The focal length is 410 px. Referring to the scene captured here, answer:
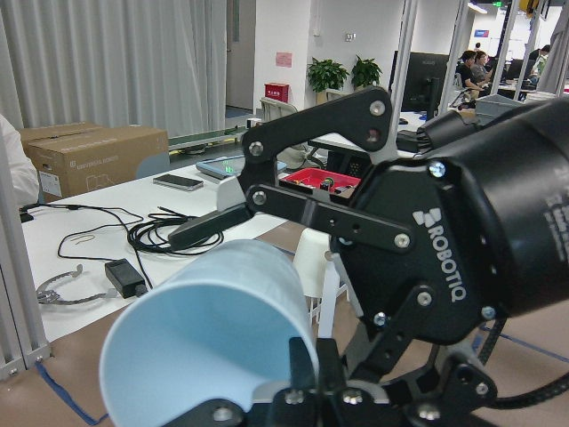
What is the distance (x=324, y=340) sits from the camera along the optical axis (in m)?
0.155

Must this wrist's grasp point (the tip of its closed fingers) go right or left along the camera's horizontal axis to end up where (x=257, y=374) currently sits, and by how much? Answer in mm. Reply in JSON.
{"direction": "left", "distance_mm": 26}

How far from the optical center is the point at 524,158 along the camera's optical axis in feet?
0.472

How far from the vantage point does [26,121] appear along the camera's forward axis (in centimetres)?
318.1

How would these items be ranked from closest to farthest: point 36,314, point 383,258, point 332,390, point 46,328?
1. point 332,390
2. point 383,258
3. point 36,314
4. point 46,328

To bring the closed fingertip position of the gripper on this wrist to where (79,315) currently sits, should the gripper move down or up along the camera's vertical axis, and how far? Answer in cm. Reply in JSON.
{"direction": "down", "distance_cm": 12.5}

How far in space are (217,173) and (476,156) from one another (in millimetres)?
1365

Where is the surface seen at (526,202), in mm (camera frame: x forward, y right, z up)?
(139, 81, 4)

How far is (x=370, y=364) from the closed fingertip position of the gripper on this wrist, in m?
0.027

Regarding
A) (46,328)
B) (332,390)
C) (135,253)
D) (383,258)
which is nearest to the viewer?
(332,390)

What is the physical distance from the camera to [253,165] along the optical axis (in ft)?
0.537

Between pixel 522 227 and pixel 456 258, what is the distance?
0.100 ft

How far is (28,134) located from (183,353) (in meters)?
3.382

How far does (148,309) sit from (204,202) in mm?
1135

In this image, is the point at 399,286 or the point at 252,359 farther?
the point at 252,359

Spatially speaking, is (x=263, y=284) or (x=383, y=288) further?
(x=383, y=288)

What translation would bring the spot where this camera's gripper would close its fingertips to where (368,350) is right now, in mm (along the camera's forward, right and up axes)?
(14, 22, 0)

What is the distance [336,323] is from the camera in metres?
0.650

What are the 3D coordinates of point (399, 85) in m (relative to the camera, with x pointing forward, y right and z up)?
(1.281, 0.351, 0.402)

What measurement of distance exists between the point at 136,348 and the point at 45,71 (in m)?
3.719

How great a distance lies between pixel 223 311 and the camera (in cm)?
21.2

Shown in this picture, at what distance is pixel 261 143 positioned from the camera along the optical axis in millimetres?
159

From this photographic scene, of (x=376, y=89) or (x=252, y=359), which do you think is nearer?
(x=376, y=89)

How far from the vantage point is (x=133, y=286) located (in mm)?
806

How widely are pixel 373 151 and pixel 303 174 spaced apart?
136.1cm

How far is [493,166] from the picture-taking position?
0.481ft

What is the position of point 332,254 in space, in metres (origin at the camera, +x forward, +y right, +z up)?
(0.173, 0.019, -0.017)
